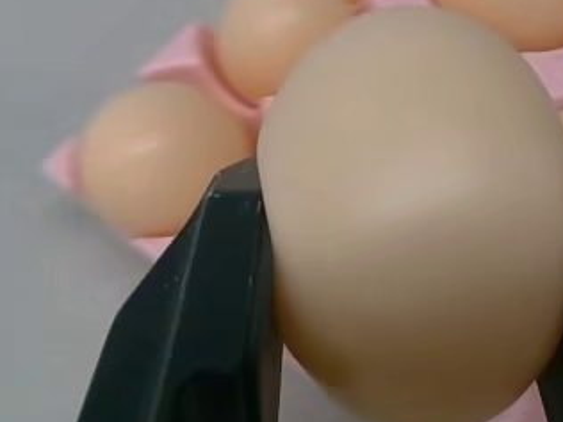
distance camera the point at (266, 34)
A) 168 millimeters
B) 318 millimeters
A
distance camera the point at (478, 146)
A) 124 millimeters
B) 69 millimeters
B
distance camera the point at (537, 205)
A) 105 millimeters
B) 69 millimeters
B
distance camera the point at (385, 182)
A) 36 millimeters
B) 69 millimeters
B
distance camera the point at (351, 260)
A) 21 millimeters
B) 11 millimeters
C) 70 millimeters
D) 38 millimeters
C
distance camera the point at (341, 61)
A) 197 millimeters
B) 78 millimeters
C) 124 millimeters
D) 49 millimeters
B
